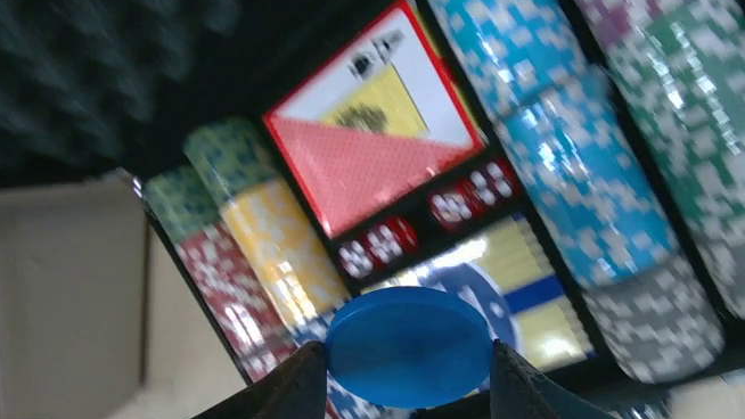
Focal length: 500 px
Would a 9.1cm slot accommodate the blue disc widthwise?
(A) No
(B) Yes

B

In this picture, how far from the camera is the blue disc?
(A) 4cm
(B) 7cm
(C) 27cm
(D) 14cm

D

